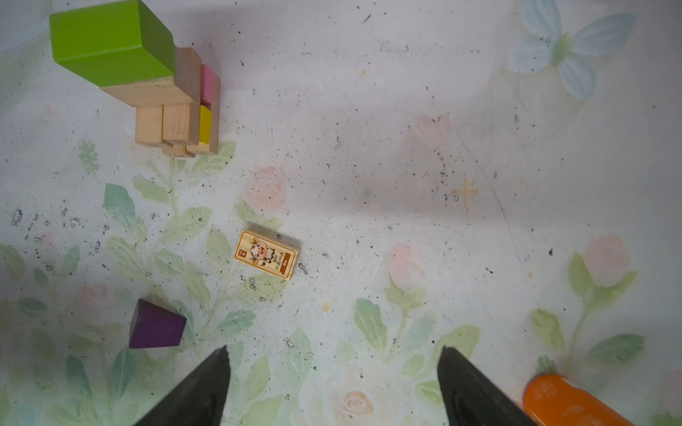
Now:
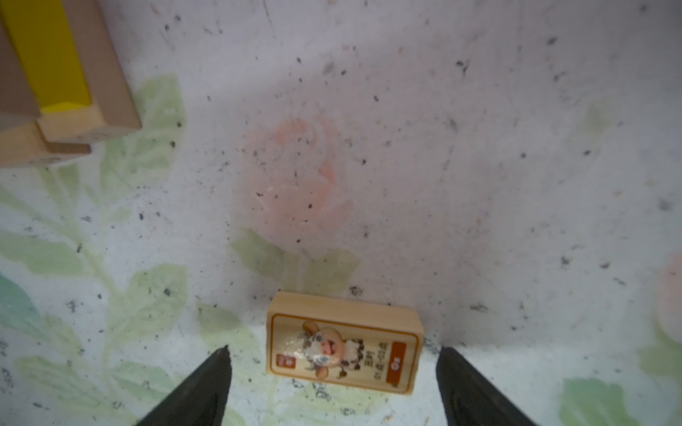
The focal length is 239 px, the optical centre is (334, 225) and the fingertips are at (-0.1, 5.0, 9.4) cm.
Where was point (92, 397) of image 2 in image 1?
[137, 266]
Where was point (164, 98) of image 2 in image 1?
[229, 147]
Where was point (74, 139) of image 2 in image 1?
[194, 151]
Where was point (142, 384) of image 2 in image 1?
[167, 264]
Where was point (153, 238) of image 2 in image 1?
[203, 195]
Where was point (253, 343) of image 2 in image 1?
[229, 252]
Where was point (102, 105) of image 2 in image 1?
[210, 144]
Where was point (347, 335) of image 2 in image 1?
[269, 246]
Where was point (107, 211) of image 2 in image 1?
[190, 180]
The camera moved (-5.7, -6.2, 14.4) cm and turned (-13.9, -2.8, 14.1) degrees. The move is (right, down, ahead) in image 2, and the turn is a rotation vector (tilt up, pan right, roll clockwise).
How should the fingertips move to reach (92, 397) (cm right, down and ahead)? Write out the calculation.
In image 1: (137, 266)
Lens distortion: small
Corrected for the turn = (137, 266) rotated by (13.9, 2.8, -14.1) degrees = (170, 250)
Shift in y = 250 - 397 = -147 px
Pixels from centre = 250 - 225 = 25 px
Depth = (focal length * move down - pixels from centre * move ahead) / shift = (239 * (-6.2) - 25 * 14.4) / (-147) = (-1481.8 - 360) / (-147) = -1841.8 / (-147) = 12.5 cm
Right of the camera ≈ -12.7 cm
Down from the camera ≈ 8.4 cm
Offset = (right, down, depth) - fingertips = (-12.7, 8.4, 12.5) - (-0.1, 5.0, 9.4) = (-12.6, 3.4, 3.1) cm
Is that point where the fingertips would close? no
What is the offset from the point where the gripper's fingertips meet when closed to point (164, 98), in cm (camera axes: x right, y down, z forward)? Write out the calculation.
In image 1: (229, 147)
Lens distortion: small, but non-square pixels can throw off triangulation
Estimated depth ≈ 8.8 cm
Right of the camera ≈ -6.2 cm
Down from the camera ≈ -4.4 cm
Offset = (right, down, depth) - fingertips = (-6.2, -4.4, 8.8) - (-0.1, 5.0, 9.4) = (-6.1, -9.4, -0.6) cm
Is that point where the fingertips would close? no
